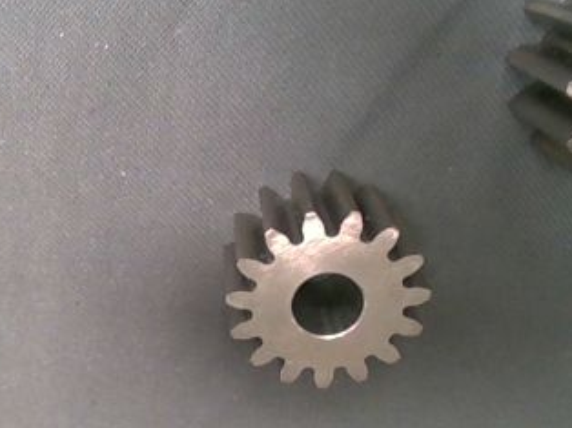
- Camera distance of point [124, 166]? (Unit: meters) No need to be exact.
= 0.15
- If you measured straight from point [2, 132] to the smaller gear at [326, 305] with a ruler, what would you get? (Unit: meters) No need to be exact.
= 0.08
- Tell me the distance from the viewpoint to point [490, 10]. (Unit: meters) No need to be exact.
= 0.15
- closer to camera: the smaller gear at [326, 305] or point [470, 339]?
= smaller gear at [326, 305]
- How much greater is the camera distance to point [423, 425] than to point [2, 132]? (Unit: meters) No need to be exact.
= 0.04
